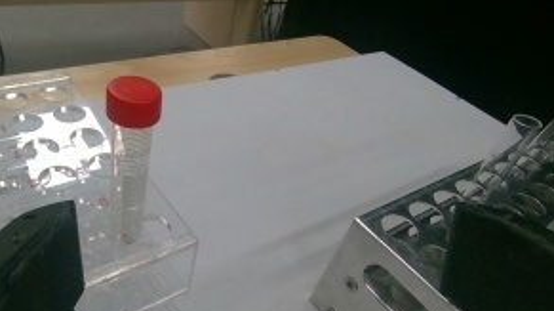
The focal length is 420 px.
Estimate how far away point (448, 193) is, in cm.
23.4
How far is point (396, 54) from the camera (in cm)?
110.9
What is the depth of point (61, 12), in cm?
215.2
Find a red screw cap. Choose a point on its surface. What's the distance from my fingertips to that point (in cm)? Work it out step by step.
Where the fingertips would meet: at (255, 221), depth ≈ 11.2 cm
Red screw cap: at (134, 92), depth ≈ 15.3 cm
Ahead = object depth − fingertip depth = 15.3 − 11.2 = 4.1 cm
Right of the fingertips ≈ -4.1 cm
Down from the fingertips ≈ -4.7 cm
Total distance = √(ahead² + right² + down²) = √(4.1² + (-4.1)² + (-4.7)²) = 7.5 cm
